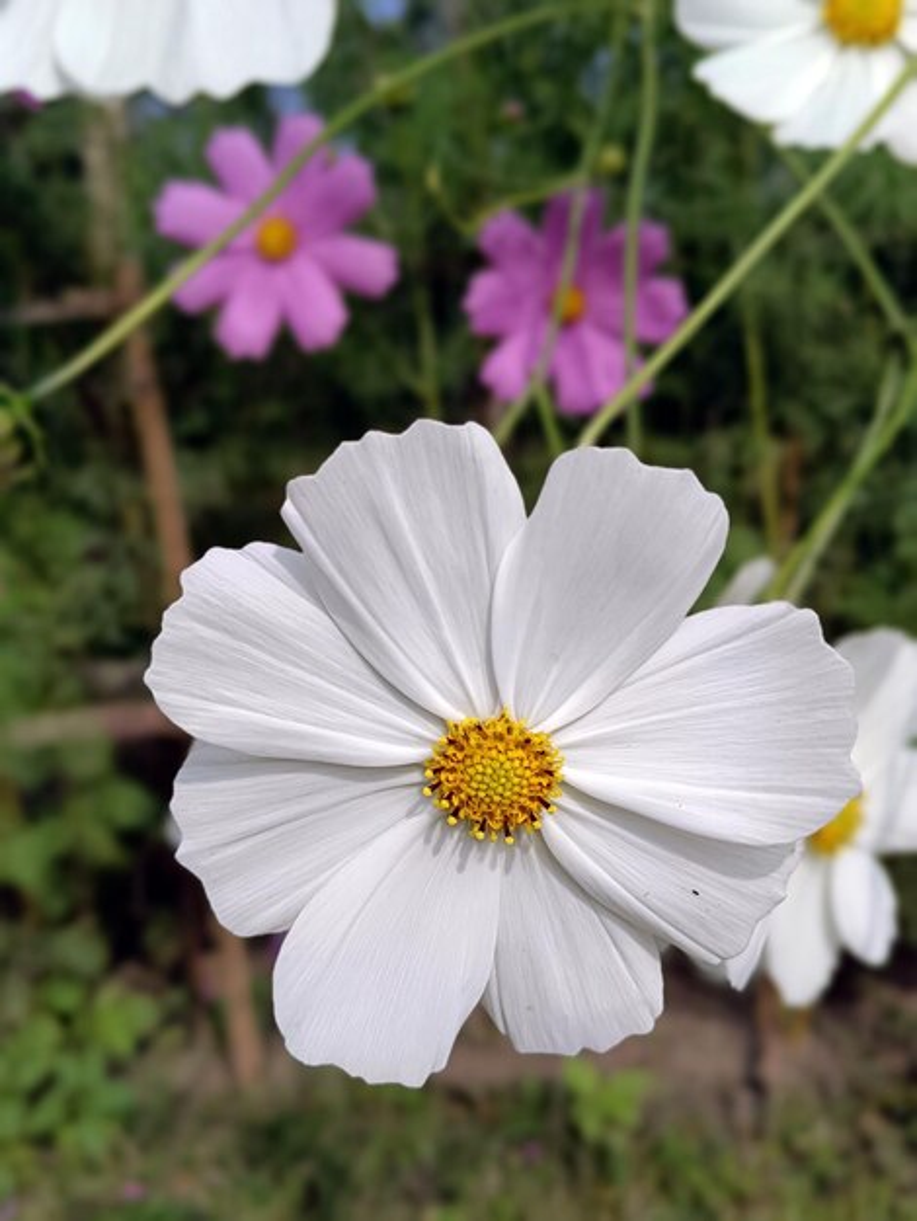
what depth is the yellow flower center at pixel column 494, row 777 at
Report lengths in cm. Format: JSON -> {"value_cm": 23.9}
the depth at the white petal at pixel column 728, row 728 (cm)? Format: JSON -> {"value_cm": 23.4}
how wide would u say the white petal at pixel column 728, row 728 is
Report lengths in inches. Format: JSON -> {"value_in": 1.1}
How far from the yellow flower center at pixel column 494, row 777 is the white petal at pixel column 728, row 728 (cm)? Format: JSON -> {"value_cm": 3.0}
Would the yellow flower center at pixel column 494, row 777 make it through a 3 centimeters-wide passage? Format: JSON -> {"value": true}
